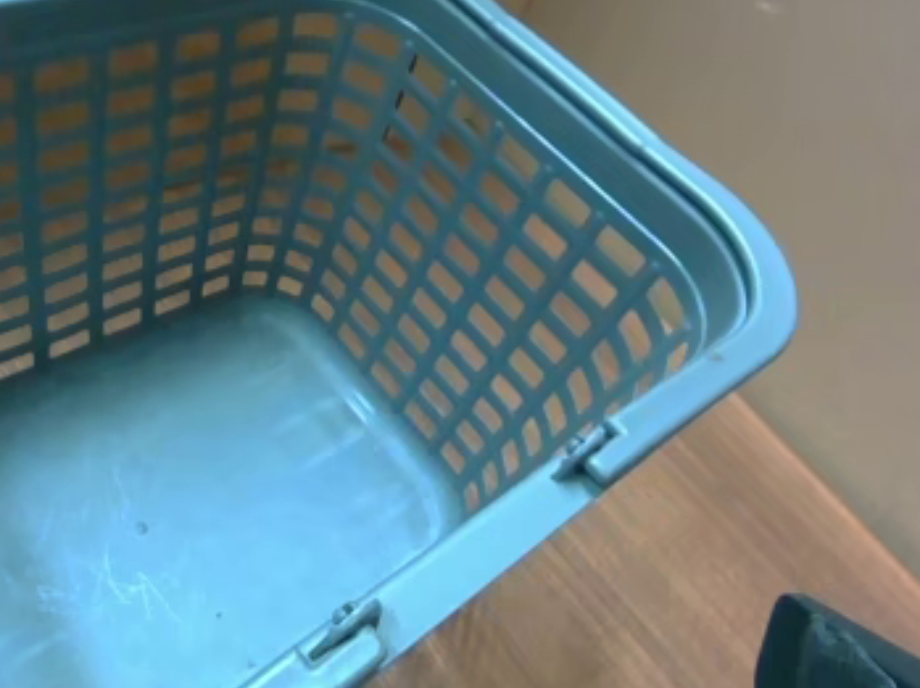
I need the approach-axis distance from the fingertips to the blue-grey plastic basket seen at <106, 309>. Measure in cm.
Estimated 39.9 cm.
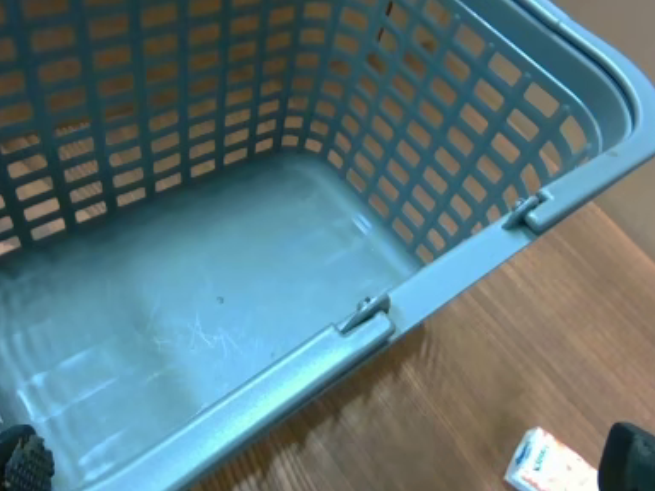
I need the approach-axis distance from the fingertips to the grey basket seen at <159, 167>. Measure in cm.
Estimated 39.4 cm.
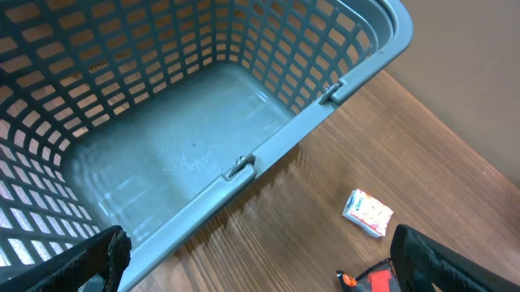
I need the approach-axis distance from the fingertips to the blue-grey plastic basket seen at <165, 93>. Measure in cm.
Estimated 39.6 cm.
